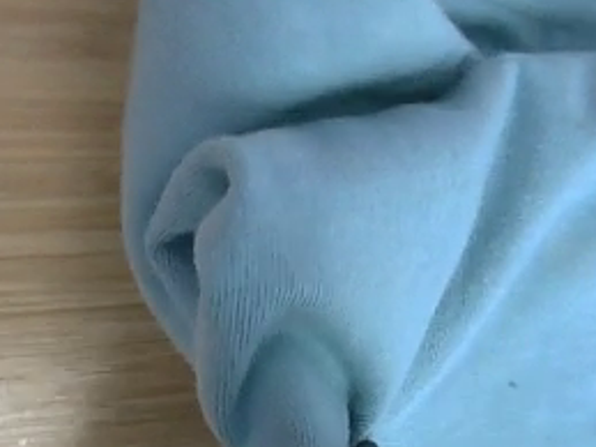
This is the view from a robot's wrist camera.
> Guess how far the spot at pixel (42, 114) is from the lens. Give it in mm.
Approx. 151mm
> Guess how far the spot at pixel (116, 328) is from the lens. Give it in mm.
Approx. 166mm
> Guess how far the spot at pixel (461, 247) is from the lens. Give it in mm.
Approx. 171mm
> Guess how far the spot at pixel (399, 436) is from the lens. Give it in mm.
Approx. 189mm
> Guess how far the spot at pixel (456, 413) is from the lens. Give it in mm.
Approx. 193mm
